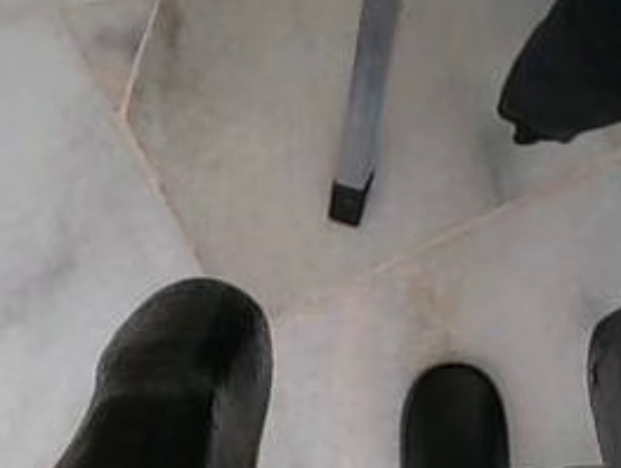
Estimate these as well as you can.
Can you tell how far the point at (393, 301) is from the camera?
63.5 centimeters
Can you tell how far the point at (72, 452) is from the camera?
7.4 centimeters
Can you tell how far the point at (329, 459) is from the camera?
62.9 centimeters
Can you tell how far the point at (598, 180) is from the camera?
63.0 centimeters
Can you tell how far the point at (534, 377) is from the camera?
62.3 centimeters
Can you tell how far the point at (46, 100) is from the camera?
66.6 centimeters
